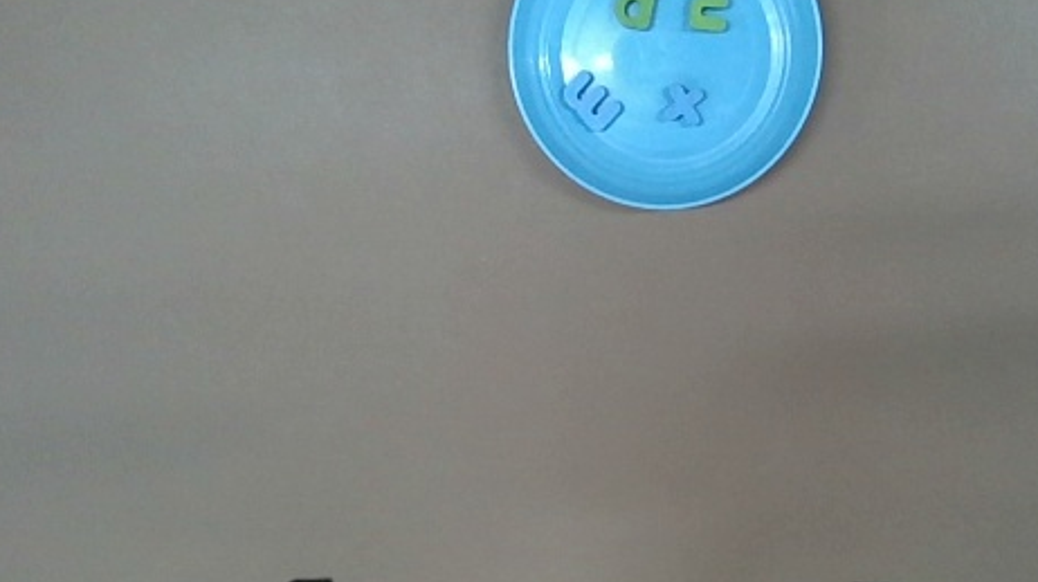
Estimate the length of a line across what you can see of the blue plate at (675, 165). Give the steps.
Actual size: about 20.0 cm
Edges: (508, 48), (823, 48)
Size in pixels = 823 - 508 = 315 px
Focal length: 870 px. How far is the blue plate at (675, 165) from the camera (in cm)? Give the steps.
Distance from the camera = focal length * actual size / size in pixels = 870 * 20.0 / 315 = 55.2 cm
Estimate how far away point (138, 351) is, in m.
0.626
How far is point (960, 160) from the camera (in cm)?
58.3
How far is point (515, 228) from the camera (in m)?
0.601
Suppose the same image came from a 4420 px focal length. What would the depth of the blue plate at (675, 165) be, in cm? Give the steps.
Distance from the camera = focal length * actual size / size in pixels = 4420 * 20.0 / 315 = 280.6 cm
